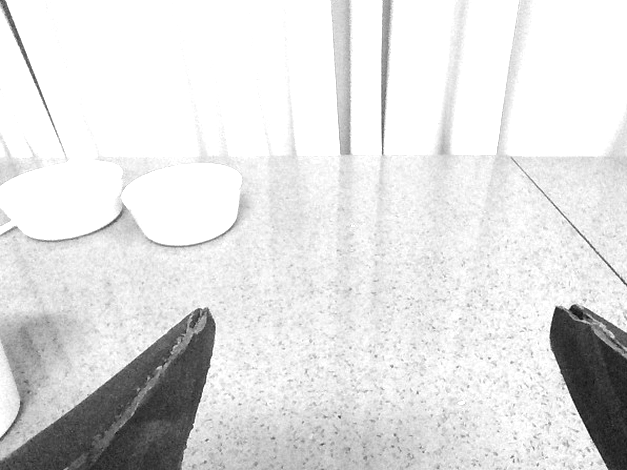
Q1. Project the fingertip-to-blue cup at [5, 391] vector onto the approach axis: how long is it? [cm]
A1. Estimated 8.9 cm.

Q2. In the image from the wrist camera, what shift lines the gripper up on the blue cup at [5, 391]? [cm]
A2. Move the gripper 20.7 cm left and 14.3 cm down.

